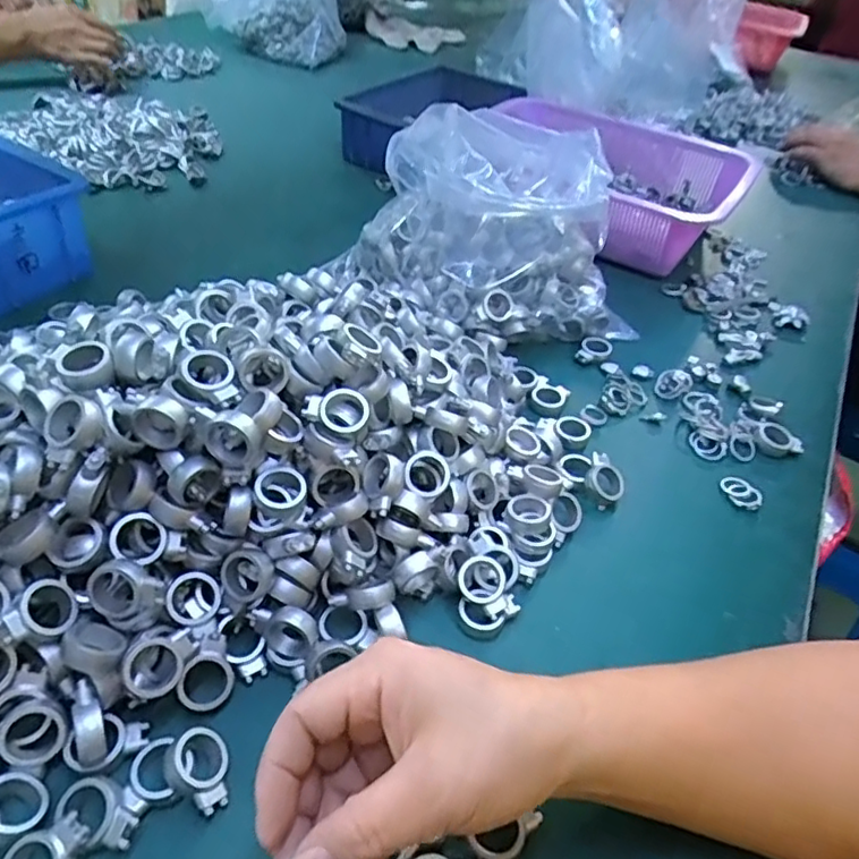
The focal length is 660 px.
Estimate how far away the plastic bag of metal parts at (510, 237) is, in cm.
55.2
